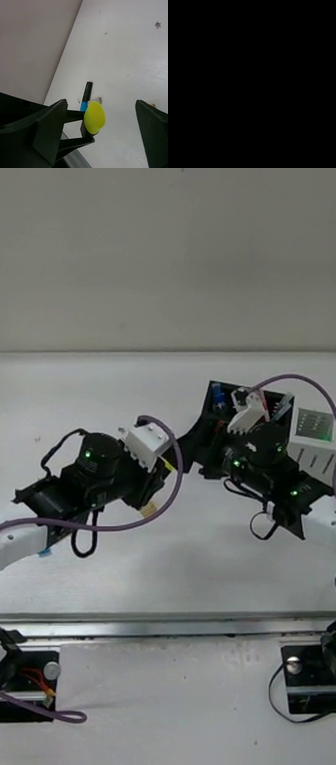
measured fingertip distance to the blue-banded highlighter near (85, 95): 33 cm
